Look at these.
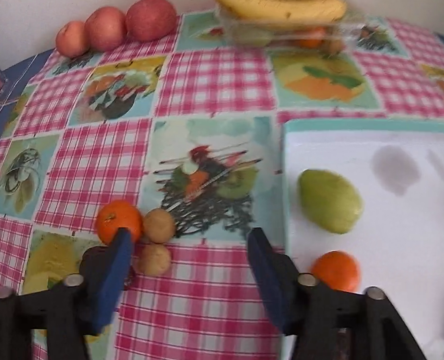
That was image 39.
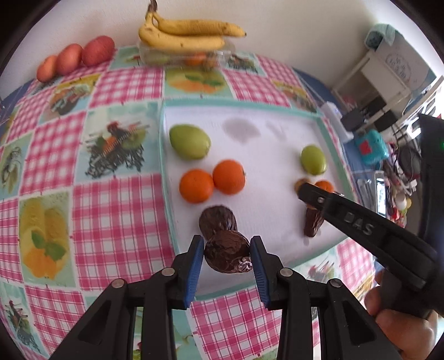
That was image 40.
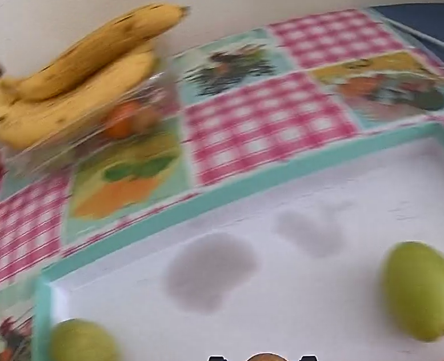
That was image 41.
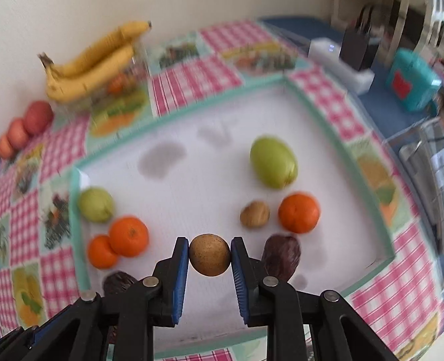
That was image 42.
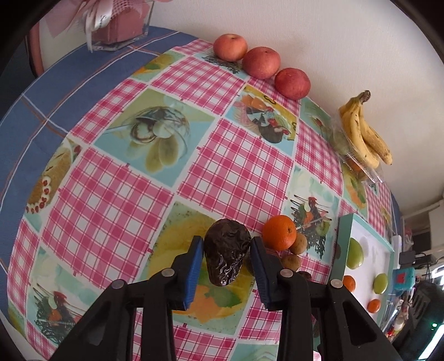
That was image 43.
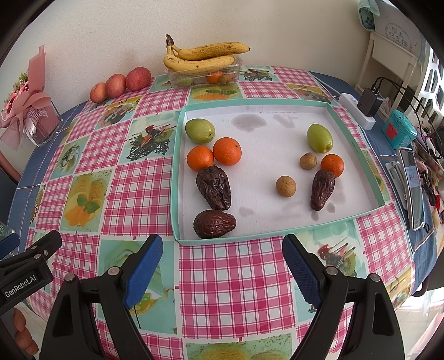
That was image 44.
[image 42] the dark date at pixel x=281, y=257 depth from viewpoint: 13.8 cm
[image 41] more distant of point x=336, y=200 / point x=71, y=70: point x=71, y=70
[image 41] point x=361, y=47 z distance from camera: 33.8 cm
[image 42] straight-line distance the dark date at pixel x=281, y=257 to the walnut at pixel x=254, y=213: 4.3 cm
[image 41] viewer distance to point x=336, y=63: 32.7 cm
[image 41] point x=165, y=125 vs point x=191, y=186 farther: point x=165, y=125
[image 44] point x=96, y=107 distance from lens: 37.4 cm
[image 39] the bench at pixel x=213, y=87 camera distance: 24.6 cm
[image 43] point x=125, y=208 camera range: 14.4 cm
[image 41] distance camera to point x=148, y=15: 29.0 cm
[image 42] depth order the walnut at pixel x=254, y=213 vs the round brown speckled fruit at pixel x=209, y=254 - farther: the walnut
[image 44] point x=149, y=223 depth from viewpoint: 20.0 cm
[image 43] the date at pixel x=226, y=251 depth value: 11.3 cm
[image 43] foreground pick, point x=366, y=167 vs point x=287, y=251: point x=287, y=251
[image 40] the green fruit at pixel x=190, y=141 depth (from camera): 16.7 cm
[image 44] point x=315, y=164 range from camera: 21.0 cm
